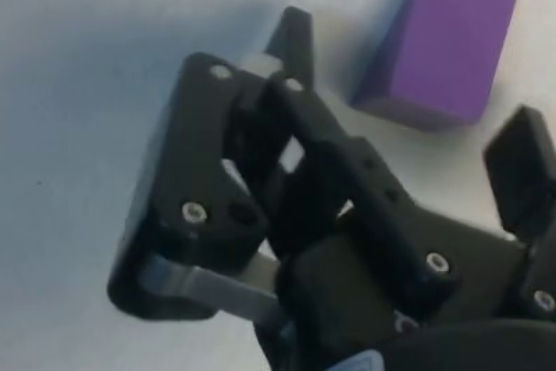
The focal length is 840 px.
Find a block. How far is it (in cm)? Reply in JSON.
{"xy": [437, 40], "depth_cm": 23.6}
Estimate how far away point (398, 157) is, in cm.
29.1
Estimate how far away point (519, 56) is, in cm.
26.0
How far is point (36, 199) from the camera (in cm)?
31.3
